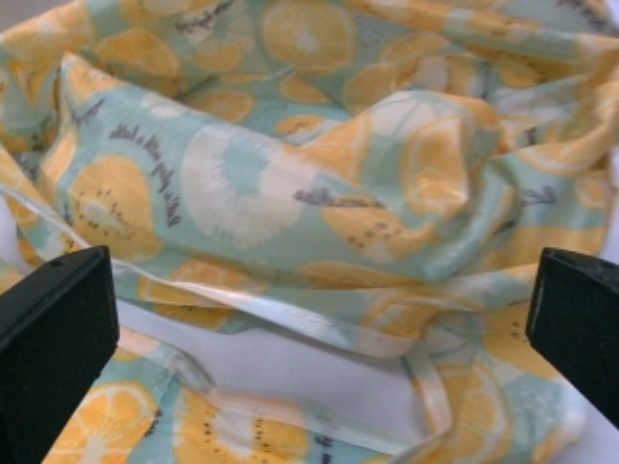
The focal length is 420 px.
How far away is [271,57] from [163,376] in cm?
18.3

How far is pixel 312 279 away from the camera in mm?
139

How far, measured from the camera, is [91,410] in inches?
5.86

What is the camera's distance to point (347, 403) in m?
0.150

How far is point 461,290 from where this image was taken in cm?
13.6

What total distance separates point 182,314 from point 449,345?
105mm

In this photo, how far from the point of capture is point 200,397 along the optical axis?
151 mm

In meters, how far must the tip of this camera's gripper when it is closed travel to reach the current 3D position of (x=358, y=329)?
0.038

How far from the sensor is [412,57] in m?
0.210

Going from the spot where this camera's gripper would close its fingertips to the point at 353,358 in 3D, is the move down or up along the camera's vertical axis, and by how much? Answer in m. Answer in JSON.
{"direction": "down", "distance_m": 0.042}

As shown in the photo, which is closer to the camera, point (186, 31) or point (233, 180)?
point (233, 180)

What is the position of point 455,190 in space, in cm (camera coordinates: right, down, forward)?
(4.3, -1.2, 12.8)

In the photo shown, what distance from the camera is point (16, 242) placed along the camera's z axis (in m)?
0.217

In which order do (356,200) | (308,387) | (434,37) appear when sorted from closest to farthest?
(356,200) < (308,387) < (434,37)

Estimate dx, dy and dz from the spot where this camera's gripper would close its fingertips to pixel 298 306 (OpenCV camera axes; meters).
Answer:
(-0.005, 0.018, 0.026)

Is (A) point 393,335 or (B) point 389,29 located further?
(B) point 389,29

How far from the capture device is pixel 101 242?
15.8cm

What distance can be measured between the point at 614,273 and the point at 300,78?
8.13 inches

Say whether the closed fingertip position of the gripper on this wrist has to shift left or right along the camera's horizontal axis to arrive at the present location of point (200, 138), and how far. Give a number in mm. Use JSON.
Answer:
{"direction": "left", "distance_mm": 37}

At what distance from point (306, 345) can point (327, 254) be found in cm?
5.3

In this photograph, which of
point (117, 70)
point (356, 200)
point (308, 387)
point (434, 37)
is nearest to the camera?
point (356, 200)

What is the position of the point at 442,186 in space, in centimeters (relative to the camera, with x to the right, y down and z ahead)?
(4.0, -1.4, 12.9)

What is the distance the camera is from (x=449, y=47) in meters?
0.200

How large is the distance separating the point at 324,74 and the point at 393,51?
42 millimetres

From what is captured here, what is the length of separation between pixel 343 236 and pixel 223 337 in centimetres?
7.4

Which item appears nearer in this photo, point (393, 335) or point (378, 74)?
point (393, 335)

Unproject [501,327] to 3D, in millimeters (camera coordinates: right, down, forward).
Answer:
(71, 36, 161)
